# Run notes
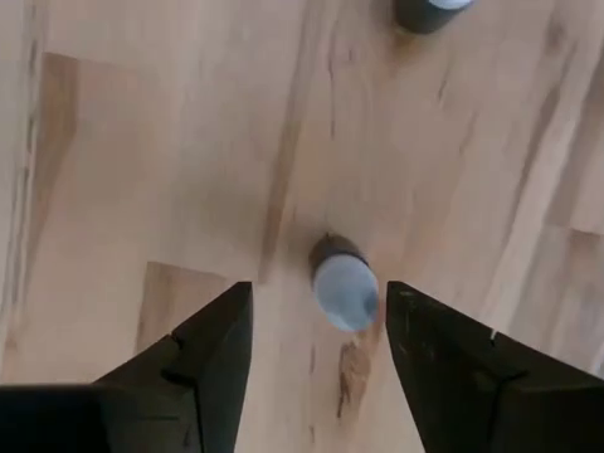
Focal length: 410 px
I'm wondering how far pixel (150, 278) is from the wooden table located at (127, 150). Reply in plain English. Approximately 4.7cm.
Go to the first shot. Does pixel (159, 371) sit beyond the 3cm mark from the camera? Yes.
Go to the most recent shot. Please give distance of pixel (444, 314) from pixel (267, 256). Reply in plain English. 7.5cm
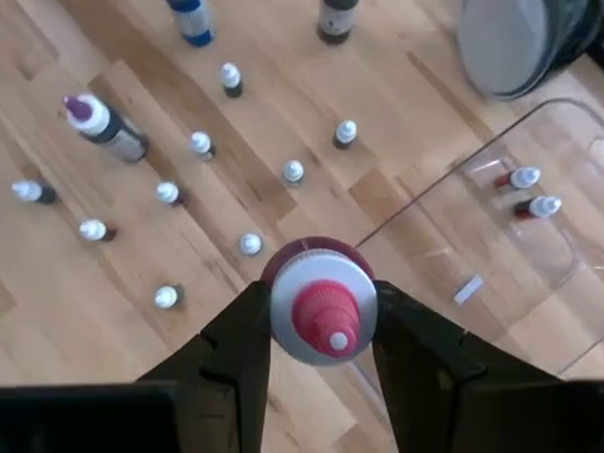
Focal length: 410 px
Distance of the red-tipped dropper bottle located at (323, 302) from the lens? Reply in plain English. The red-tipped dropper bottle located at (323, 302) sits about 9.1cm away.
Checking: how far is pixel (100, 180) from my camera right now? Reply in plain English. It's 39.6cm away.
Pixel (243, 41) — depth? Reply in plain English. Around 41.2cm.
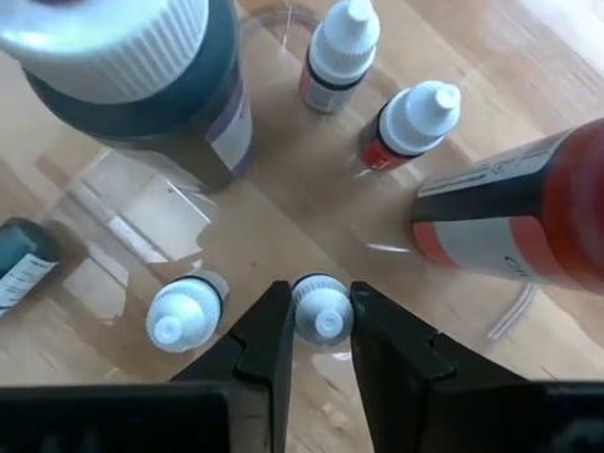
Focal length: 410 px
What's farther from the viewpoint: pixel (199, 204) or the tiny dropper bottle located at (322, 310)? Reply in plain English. It's pixel (199, 204).
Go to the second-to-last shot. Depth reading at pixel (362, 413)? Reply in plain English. Looks like 39.0cm.
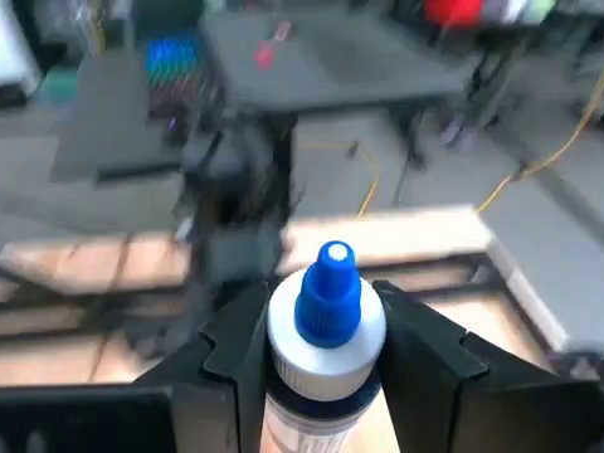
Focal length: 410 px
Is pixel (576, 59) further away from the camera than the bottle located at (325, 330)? Yes.
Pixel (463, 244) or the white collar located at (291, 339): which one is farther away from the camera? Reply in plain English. Pixel (463, 244) is deeper.
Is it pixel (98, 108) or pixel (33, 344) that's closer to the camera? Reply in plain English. That would be pixel (33, 344).
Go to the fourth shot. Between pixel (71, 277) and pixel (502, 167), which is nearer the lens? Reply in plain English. Pixel (71, 277) is the nearer one.
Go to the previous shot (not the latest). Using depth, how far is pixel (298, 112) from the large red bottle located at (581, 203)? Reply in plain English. Approximately 9.9cm.
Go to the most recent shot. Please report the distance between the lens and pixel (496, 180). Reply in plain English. It's about 224.6cm away.
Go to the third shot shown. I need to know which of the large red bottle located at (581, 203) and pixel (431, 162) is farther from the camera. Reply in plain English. It's pixel (431, 162).
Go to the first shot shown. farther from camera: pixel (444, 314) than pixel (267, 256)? No.
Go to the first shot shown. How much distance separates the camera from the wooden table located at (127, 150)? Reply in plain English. Estimated at 14.0cm.
